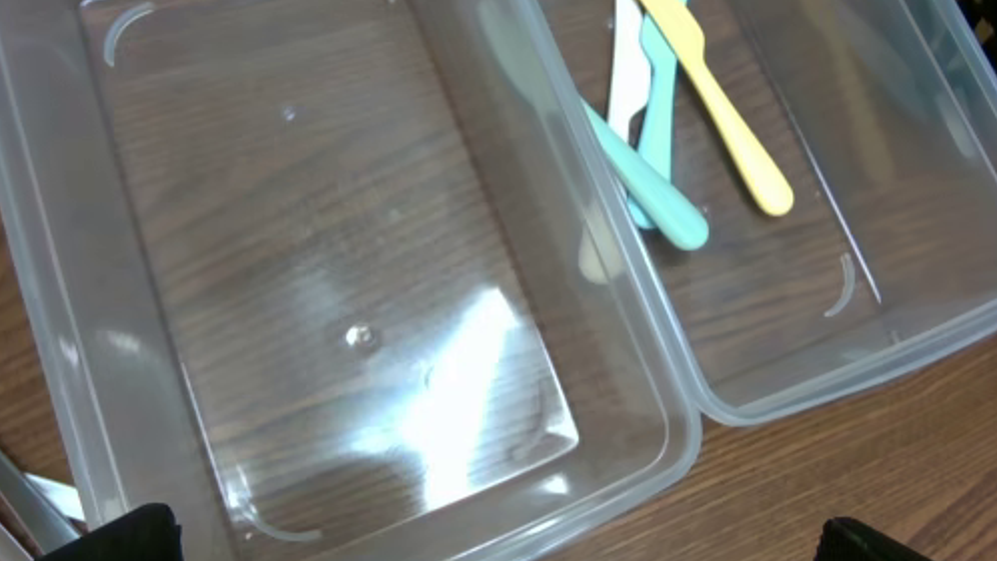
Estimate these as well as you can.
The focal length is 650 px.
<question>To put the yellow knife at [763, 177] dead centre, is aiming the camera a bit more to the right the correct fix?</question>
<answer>Yes</answer>
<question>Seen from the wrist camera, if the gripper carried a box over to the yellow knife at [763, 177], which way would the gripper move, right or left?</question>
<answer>Right</answer>
